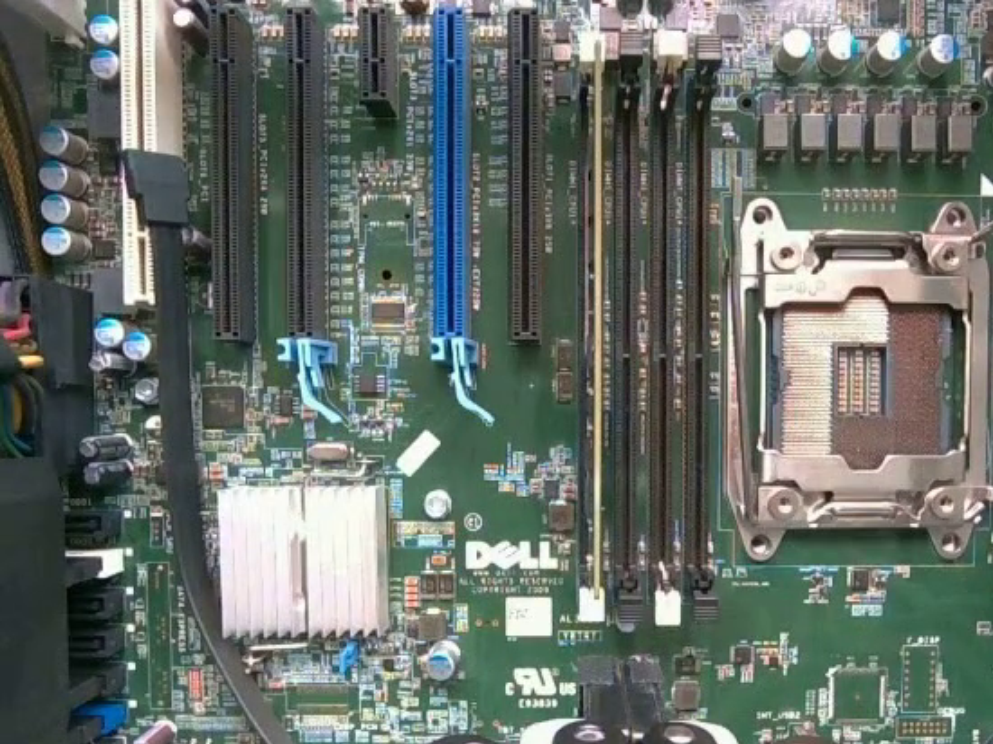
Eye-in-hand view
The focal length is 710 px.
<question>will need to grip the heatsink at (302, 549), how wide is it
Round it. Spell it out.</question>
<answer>two inches</answer>
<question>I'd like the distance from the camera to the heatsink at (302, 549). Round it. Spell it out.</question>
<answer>eight inches</answer>
